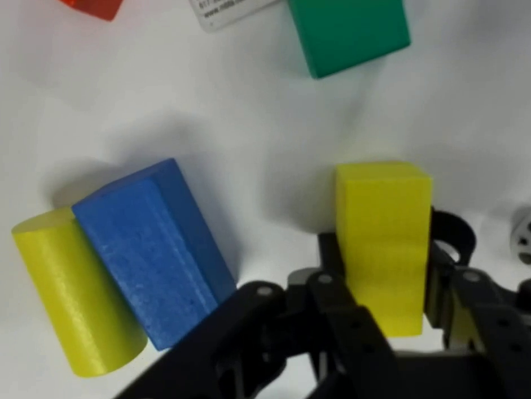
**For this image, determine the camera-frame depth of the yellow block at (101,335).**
about 14.7 cm

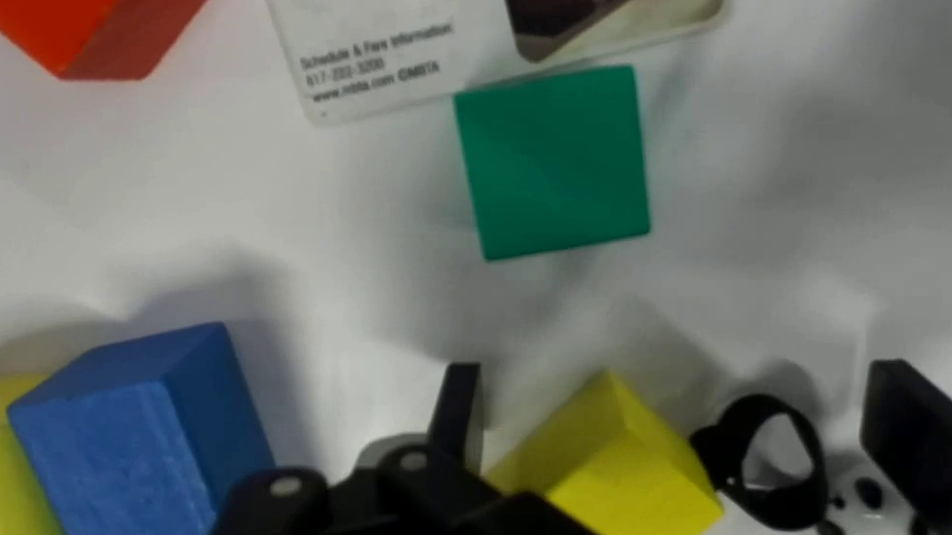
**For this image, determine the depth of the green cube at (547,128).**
about 11.5 cm

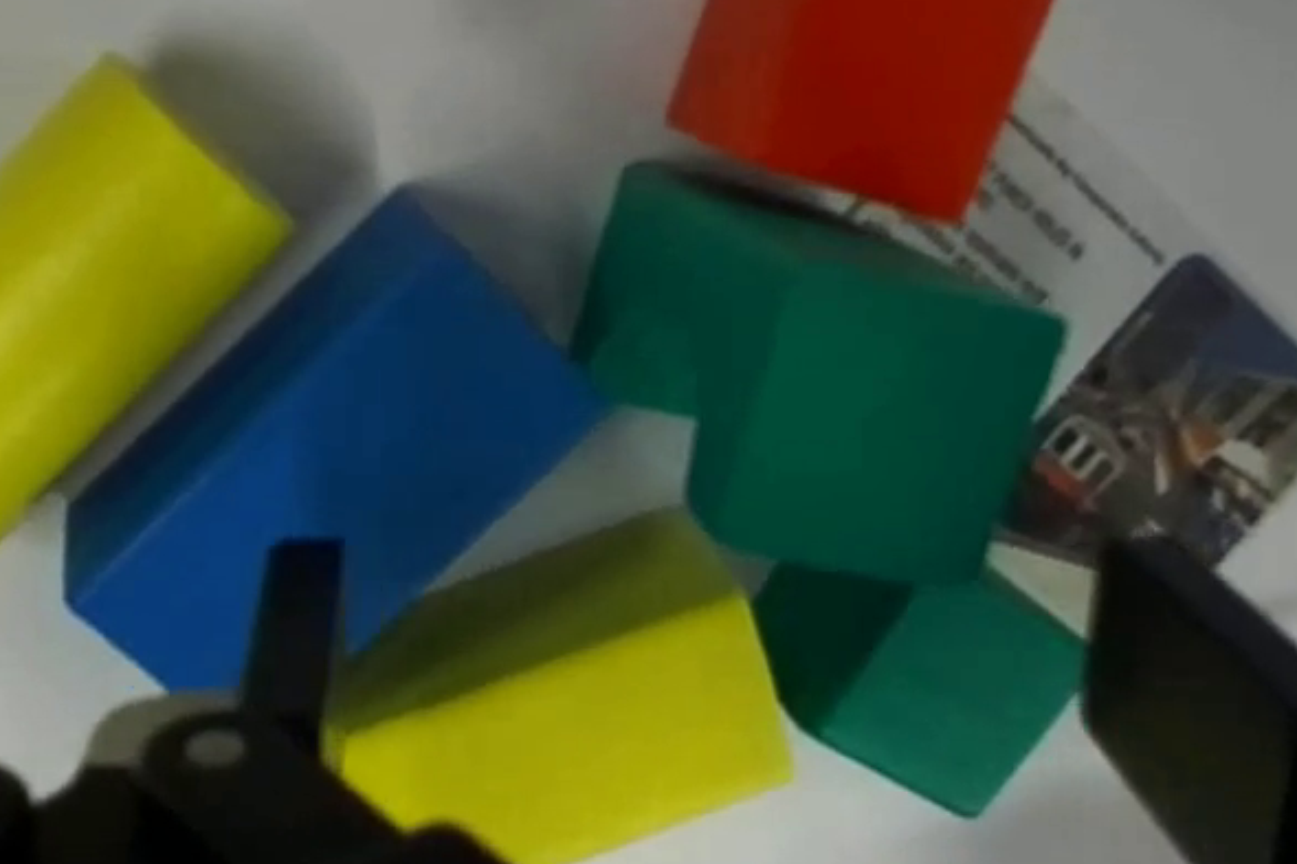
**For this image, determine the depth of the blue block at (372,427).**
about 17.7 cm

